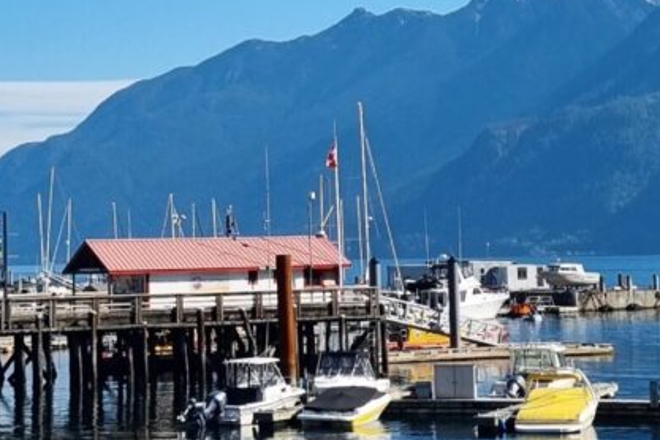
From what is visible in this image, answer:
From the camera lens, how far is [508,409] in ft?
235

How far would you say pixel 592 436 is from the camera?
67963 mm

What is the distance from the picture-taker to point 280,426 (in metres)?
70.2

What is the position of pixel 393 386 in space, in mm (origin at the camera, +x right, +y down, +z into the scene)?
(2695, 7218, 77180)

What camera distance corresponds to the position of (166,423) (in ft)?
244

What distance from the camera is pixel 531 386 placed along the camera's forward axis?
76344mm

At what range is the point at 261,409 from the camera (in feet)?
228

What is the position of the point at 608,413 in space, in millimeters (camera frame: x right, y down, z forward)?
(11003, 7703, 71979)

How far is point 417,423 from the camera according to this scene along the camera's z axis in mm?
73145

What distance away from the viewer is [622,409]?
71.8m

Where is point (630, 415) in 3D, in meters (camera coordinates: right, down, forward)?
(11.77, 7.70, 71.43)

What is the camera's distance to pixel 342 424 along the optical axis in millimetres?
69795
